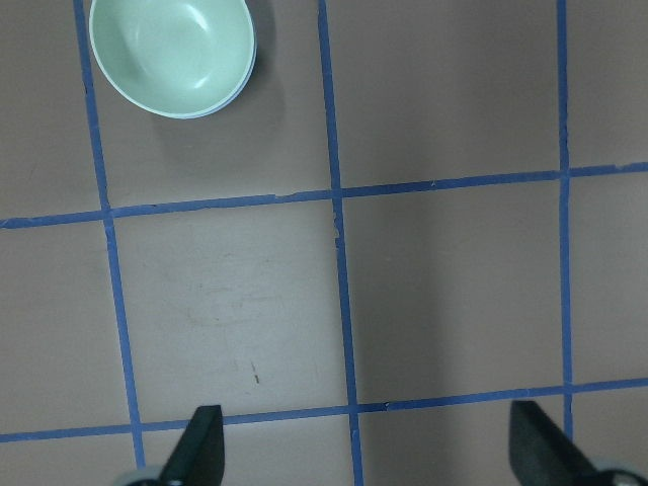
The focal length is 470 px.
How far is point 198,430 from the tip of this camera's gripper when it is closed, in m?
0.058

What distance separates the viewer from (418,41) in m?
0.477

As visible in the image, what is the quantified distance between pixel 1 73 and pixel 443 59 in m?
0.450

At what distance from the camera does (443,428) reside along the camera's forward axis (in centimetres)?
52.9

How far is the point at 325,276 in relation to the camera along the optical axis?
19.90 inches

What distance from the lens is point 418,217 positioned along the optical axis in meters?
0.499

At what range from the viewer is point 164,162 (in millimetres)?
488

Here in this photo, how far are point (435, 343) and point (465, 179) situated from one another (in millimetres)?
181

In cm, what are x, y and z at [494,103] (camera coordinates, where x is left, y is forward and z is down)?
(-17.4, 48.6, -14.6)

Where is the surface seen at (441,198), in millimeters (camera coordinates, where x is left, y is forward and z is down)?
(-122, 497, -49)

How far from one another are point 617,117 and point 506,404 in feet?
1.085

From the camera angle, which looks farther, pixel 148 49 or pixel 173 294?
pixel 173 294

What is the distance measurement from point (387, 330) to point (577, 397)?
231mm

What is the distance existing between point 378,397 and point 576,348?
227mm

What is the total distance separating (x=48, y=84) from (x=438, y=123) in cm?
40.1

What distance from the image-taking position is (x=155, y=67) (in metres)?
0.460

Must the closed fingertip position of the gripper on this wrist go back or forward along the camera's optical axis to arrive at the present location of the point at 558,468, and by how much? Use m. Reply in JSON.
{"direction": "back", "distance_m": 0.047}

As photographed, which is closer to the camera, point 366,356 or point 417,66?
point 417,66

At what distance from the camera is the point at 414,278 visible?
50.8 cm

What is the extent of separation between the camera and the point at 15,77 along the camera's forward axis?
0.474 m

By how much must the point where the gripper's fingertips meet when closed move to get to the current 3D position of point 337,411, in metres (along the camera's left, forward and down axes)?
(0.000, 0.363, 0.128)

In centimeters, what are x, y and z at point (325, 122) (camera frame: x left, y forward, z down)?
(0.1, 48.5, -12.7)

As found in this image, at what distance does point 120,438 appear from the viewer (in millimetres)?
524

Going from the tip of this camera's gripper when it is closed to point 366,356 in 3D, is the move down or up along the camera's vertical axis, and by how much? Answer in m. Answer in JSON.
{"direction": "down", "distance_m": 0.066}
